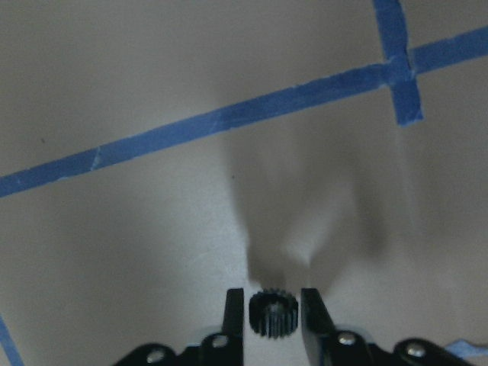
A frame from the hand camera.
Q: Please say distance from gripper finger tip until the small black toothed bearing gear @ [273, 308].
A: about 1.3 cm
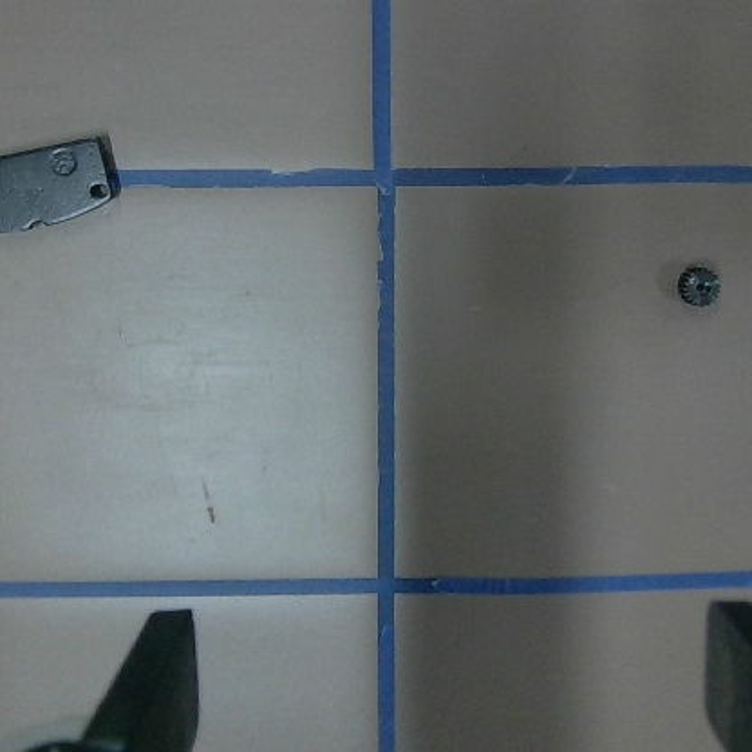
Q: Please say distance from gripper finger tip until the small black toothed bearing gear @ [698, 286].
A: about 36.5 cm
